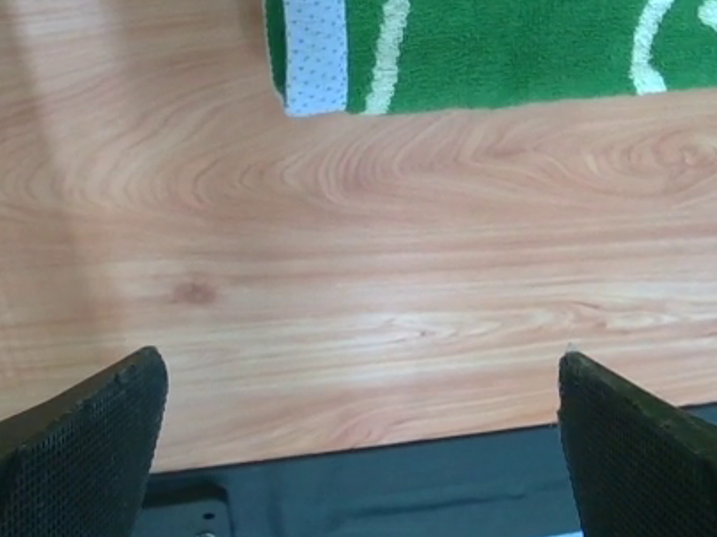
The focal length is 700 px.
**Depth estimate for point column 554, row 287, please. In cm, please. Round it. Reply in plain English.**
The depth is 30 cm.

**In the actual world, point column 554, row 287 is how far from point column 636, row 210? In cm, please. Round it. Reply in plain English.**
~5 cm

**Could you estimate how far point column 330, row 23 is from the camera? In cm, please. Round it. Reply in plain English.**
Close to 18 cm.

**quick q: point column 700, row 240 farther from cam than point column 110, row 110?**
Yes

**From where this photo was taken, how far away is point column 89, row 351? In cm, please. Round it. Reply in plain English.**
Depth: 28 cm.

